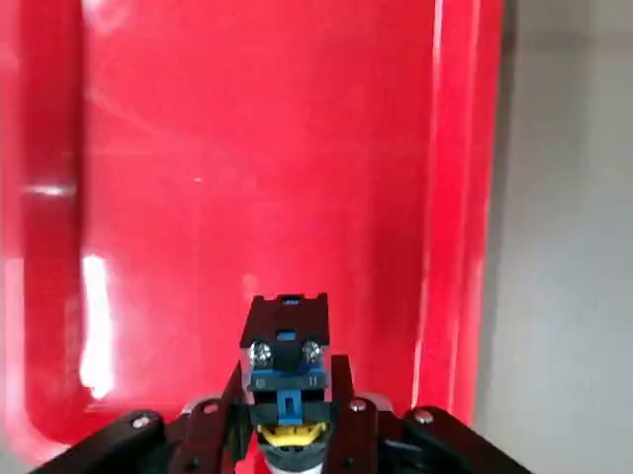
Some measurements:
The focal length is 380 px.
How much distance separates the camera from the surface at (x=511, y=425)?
~9.7 inches

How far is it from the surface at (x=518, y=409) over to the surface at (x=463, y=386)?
~2.6 inches

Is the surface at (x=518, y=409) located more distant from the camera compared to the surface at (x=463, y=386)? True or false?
True

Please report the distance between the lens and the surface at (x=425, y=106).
~9.1 inches

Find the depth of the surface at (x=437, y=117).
~9.0 inches

